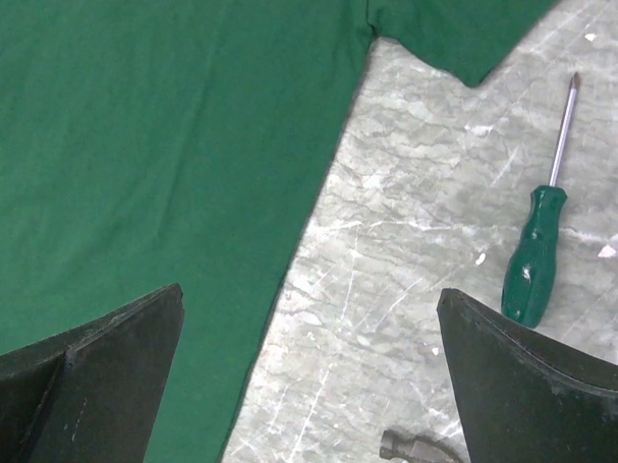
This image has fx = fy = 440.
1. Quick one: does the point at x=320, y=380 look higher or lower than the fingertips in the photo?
lower
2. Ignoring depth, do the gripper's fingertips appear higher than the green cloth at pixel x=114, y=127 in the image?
no
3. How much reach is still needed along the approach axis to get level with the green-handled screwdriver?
~7.4cm
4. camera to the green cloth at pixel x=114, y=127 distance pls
~34.6cm
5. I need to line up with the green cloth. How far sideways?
16.1cm left
